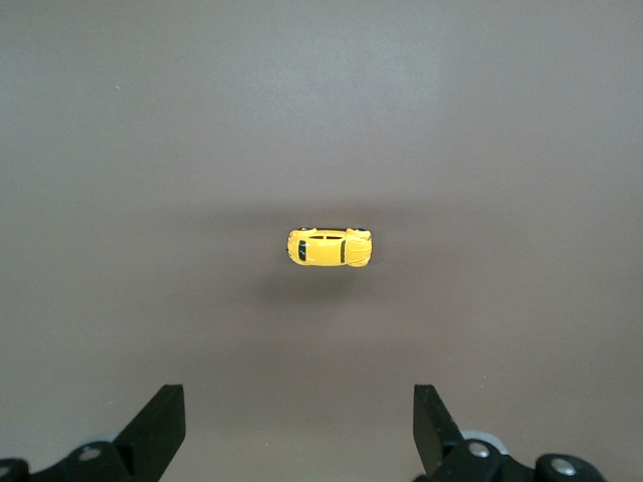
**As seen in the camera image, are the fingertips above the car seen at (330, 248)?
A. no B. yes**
A

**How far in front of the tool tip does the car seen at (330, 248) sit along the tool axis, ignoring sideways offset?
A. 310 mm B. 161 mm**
A

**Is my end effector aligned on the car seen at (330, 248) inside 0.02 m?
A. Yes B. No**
B

